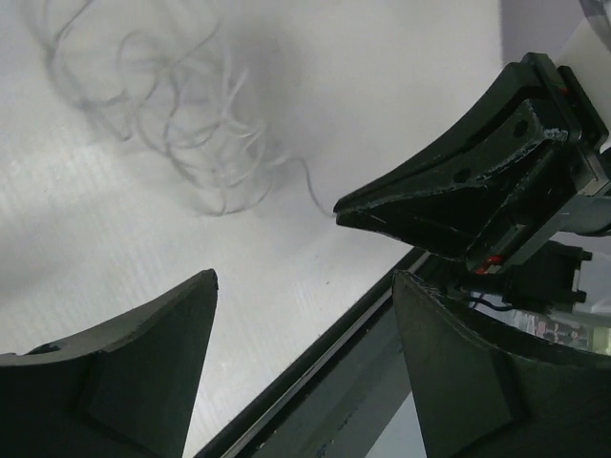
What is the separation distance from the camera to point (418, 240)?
0.753 ft

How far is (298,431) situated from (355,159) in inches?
9.56

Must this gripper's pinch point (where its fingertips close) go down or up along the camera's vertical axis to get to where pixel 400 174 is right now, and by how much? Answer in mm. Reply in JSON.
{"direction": "up", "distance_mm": 51}

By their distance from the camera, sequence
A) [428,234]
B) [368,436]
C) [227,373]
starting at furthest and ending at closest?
[368,436], [227,373], [428,234]

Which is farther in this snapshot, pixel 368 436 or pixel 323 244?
pixel 368 436

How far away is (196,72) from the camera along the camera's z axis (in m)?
0.22

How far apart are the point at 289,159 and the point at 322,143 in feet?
0.13

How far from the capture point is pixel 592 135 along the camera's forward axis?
6.08 inches

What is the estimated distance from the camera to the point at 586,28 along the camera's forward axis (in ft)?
0.55

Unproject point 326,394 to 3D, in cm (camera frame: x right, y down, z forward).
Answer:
(1.7, 14.6, 34.2)

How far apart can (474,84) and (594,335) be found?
0.57m

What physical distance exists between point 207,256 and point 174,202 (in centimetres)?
4.0

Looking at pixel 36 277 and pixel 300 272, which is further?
pixel 300 272

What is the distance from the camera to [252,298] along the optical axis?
0.27 meters

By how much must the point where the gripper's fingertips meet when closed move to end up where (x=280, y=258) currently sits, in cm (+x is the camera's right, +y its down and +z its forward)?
(-1.9, 0.0, 13.5)

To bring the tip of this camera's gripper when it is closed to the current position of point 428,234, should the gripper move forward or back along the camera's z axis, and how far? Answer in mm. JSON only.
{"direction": "forward", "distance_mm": 76}

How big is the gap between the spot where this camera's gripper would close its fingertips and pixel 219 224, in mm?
110

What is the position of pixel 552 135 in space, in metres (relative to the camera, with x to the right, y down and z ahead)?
(0.099, -0.040, 0.150)

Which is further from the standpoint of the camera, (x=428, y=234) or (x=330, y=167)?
(x=330, y=167)

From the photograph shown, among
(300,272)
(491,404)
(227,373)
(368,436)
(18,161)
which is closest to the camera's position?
(491,404)

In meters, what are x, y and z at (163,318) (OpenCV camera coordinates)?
(-0.037, 0.021, 0.096)

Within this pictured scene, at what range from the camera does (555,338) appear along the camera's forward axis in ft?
2.56

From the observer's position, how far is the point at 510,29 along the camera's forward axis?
2.031 feet

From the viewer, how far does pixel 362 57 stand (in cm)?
33.7

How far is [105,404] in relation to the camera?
0.07 m

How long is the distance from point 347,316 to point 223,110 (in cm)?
21.9

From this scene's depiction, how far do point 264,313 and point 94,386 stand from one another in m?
0.21
